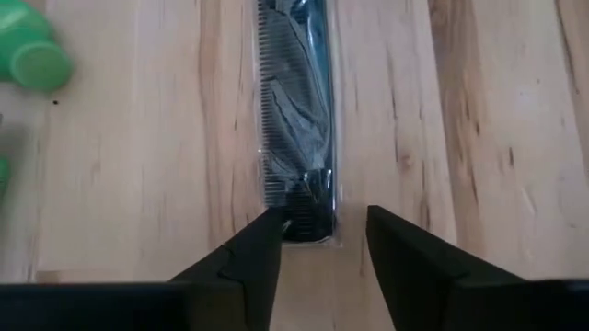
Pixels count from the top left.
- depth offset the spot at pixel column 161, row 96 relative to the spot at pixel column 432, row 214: 1.0 inches
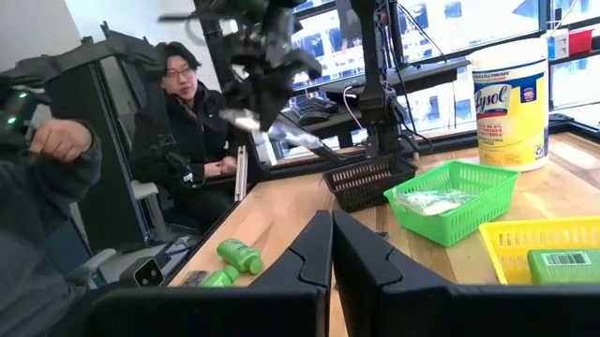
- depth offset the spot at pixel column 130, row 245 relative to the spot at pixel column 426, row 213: 86.8 inches
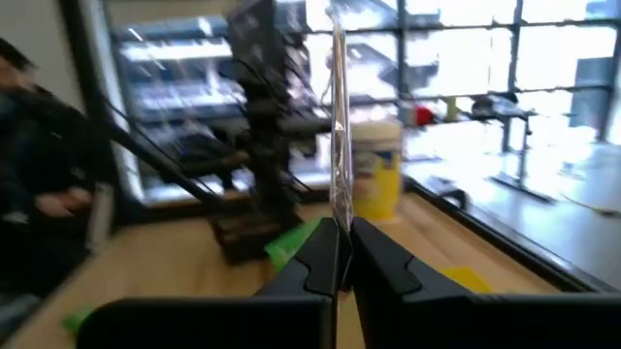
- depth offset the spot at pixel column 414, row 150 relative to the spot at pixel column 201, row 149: 107.2 inches
